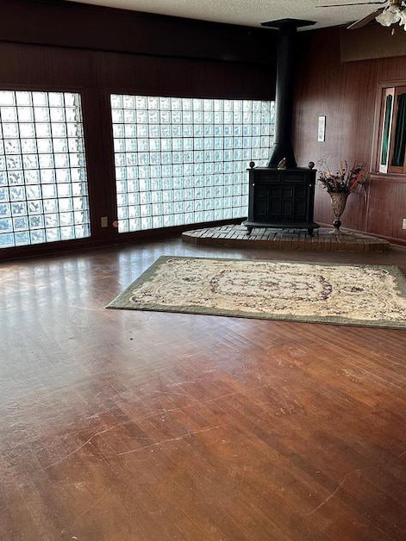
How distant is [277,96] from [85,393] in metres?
4.94

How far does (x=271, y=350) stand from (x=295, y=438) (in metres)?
0.94

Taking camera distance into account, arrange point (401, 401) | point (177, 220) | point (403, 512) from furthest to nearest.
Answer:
point (177, 220) → point (401, 401) → point (403, 512)

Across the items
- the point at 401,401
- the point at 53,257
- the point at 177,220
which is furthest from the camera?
the point at 177,220

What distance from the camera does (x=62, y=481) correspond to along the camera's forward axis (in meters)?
2.18

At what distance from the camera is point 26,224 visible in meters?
5.62

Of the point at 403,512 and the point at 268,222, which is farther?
the point at 268,222

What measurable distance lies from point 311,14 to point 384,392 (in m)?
4.57

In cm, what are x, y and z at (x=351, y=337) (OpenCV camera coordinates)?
(106, 48, 350)

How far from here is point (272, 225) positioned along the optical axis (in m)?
6.20

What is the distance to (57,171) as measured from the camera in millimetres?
5698

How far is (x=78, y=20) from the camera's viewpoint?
5.33 metres

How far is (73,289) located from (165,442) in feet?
8.14

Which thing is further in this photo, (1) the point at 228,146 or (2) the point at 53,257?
(1) the point at 228,146

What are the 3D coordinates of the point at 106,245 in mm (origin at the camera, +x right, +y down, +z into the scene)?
(-1208, -325, 6214)

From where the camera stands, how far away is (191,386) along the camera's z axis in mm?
2902

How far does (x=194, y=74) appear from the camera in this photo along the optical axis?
6.41 meters

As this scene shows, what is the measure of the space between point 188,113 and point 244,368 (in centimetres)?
444

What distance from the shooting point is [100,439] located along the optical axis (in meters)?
2.45

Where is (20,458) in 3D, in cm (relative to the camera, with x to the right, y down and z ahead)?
(-83, 86, 233)

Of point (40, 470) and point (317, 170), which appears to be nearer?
point (40, 470)

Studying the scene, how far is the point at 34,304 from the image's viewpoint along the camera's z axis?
4239mm

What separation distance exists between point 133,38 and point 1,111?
1.76 meters
